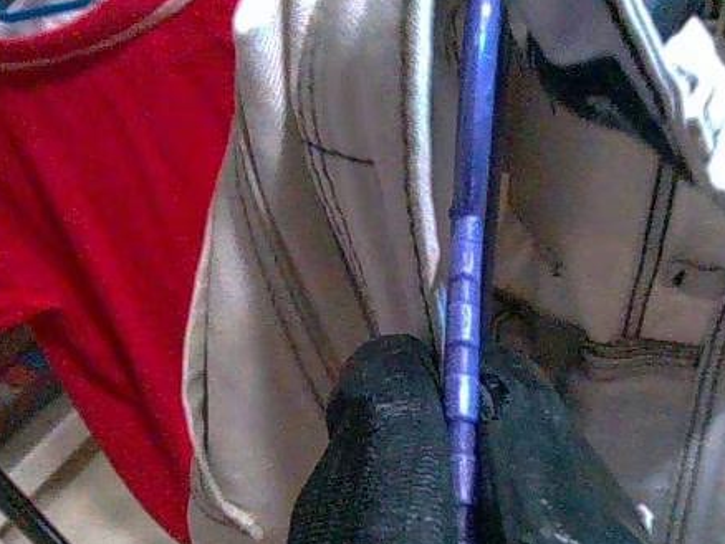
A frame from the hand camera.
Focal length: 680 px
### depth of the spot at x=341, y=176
4.3 inches.

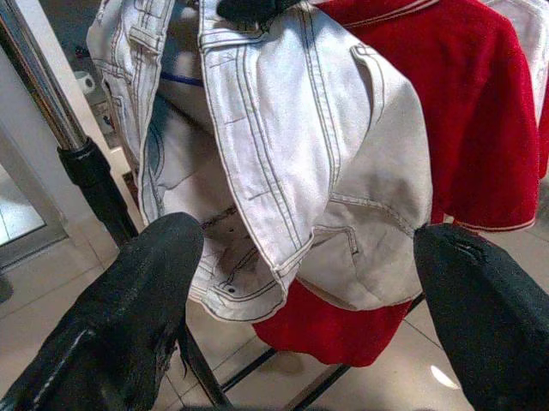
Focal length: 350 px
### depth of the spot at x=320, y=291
16.5 inches.

